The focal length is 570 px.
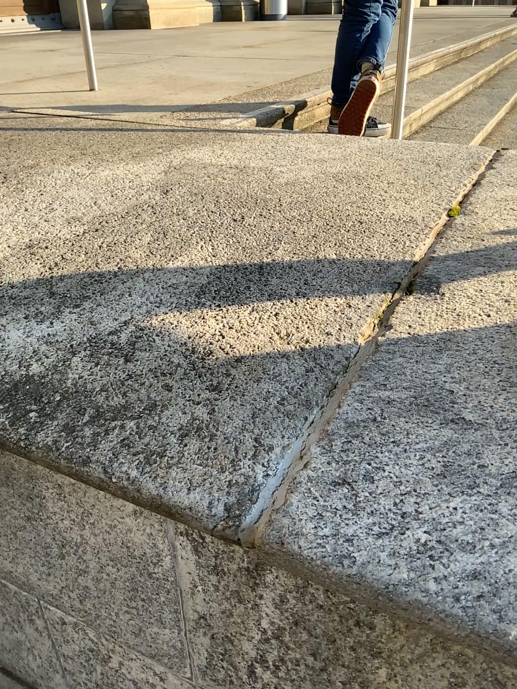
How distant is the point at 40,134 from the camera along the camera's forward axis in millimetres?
1732

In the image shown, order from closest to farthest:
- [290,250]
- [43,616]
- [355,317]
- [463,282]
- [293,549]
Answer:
1. [293,549]
2. [355,317]
3. [463,282]
4. [290,250]
5. [43,616]

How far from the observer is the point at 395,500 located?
471mm

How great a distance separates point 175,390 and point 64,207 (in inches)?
25.9

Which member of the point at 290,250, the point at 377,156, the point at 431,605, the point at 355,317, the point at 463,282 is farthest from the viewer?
the point at 377,156

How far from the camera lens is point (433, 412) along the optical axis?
563 mm

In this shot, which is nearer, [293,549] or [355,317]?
[293,549]

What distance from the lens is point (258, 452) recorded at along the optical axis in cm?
52

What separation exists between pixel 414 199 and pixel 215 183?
0.41m

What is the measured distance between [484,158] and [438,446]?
108 centimetres

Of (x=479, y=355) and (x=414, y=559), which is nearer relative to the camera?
(x=414, y=559)

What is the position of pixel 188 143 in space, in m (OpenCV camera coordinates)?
(-0.19, -0.54, 1.60)

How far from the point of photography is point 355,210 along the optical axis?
105cm

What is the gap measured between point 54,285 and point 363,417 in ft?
1.63

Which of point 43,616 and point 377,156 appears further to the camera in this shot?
point 377,156

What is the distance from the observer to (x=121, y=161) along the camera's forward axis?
1411mm

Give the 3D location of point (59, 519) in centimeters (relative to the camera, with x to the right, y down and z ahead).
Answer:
(-30, 27, 85)

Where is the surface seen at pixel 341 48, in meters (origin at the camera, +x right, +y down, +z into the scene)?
(0.34, -1.14, 2.27)

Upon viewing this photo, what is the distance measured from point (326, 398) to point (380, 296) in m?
0.24

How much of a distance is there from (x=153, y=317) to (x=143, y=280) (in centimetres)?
11

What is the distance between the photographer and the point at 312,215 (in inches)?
40.4

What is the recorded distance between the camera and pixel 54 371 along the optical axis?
0.64 metres

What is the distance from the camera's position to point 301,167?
52.3 inches
